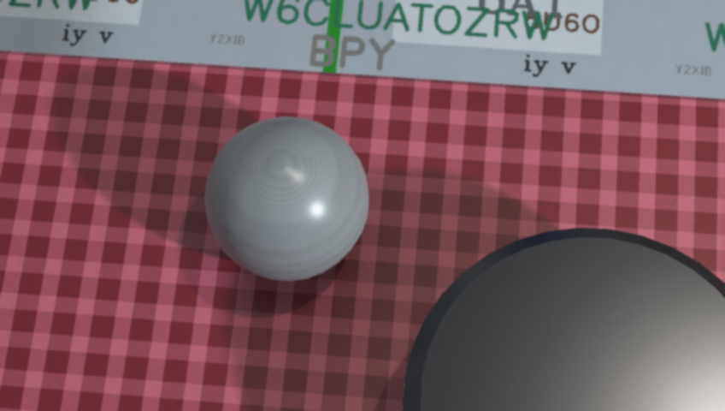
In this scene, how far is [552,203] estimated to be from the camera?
42.9 centimetres

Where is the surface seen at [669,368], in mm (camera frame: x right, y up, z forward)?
(68, -36, 375)

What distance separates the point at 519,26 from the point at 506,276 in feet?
3.388

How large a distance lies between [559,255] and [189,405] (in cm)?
9.8

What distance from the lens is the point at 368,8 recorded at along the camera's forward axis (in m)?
1.411

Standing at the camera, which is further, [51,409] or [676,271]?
[51,409]

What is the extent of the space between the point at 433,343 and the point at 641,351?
0.047 m

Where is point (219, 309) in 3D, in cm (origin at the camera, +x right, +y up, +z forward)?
(-3.6, -2.6, 42.1)

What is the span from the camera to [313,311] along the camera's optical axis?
0.420 m

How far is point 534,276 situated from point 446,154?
0.061 metres

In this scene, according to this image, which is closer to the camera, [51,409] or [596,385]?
[596,385]

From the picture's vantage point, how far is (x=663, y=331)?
378mm

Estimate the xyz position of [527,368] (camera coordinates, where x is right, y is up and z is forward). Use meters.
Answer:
(0.037, -0.036, 0.376)

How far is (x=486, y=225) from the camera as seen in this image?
0.427 meters

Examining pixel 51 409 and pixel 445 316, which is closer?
pixel 445 316

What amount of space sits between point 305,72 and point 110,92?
52 millimetres

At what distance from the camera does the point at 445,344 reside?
14.91 inches

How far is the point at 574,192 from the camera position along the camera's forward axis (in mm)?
430

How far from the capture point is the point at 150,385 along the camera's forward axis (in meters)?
0.414

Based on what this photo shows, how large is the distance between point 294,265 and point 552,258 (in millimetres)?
61

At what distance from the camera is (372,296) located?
0.421m
